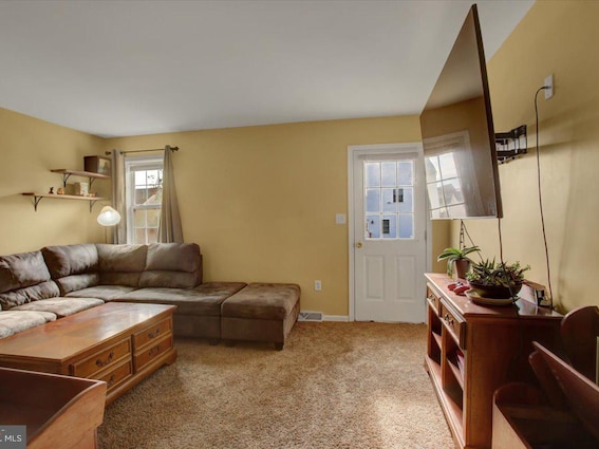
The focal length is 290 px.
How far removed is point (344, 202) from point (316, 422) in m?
2.29

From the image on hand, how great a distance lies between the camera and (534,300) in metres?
1.54

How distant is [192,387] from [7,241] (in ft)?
8.52

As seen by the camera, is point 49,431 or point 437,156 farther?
point 437,156

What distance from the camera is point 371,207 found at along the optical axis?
3.49m

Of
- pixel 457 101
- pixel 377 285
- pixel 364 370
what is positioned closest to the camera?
pixel 457 101

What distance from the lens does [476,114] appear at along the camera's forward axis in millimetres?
1393

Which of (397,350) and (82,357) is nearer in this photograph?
(82,357)

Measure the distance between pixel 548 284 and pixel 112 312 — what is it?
3039 mm

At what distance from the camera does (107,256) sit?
3607mm

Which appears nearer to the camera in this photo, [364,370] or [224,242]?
[364,370]

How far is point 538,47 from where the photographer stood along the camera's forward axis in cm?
166

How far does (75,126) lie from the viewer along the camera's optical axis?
3584mm

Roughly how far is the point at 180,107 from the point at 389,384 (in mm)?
3194

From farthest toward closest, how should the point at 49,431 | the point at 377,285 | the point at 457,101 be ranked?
the point at 377,285, the point at 457,101, the point at 49,431

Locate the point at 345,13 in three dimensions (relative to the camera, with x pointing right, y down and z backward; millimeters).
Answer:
(270, -1238, -1728)

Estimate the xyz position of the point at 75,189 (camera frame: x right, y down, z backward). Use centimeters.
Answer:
(-287, -44, -367)

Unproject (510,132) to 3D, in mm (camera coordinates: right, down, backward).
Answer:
(1273, -555, -1810)

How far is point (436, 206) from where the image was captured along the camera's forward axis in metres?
2.22

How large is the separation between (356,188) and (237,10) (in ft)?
7.34

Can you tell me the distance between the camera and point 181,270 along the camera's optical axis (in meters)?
3.47

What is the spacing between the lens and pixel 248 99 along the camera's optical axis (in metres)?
2.90

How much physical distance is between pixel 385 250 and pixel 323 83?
6.33 ft
